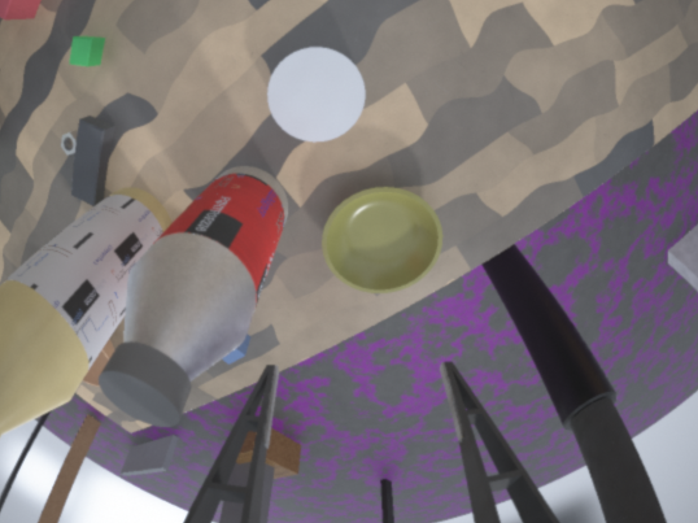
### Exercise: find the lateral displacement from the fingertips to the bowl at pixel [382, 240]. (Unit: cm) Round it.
right 2 centimetres

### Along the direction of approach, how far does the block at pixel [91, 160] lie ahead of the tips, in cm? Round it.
~10 centimetres

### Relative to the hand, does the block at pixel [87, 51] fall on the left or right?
left

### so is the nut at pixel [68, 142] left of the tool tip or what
yes

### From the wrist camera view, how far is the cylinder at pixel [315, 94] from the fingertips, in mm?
~137 millimetres

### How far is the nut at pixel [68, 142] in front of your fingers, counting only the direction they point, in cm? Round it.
~11 centimetres

